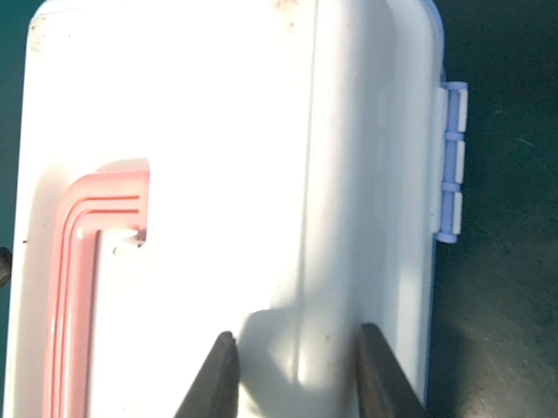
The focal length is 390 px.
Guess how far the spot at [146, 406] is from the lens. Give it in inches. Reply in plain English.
Maybe 4.9 inches.
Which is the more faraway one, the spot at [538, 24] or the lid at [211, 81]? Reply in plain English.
It would be the spot at [538, 24].
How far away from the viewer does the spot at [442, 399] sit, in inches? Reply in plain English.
Around 8.0 inches.
